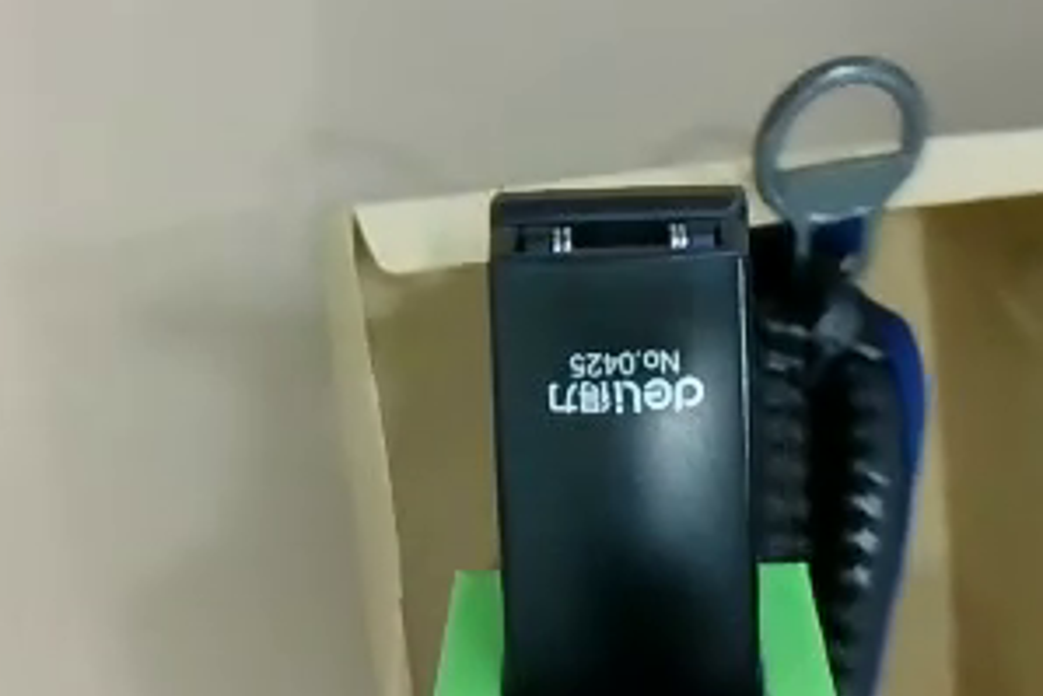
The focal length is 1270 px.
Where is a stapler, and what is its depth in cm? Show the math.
Location: (624, 477)
Endpoints: (503, 631), (758, 625)
Size in pixels = √((758 − 503)² + (631 − 625)²) = 255 px
Real size ≈ 2.6 cm
Distance from the camera = focal length × real size / size in pixels = 1270 × 2.6 / 255 = 12.9 cm
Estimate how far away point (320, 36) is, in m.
0.334
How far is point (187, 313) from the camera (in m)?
0.326
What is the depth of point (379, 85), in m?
0.339
